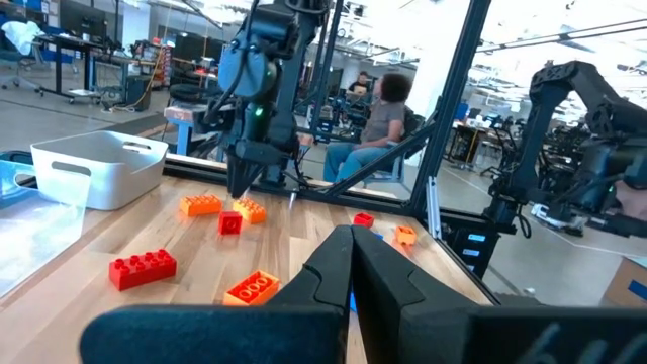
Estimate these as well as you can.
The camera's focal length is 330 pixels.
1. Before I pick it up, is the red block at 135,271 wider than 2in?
no
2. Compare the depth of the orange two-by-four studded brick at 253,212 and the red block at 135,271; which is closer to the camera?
the red block
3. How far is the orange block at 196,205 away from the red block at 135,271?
8.4in
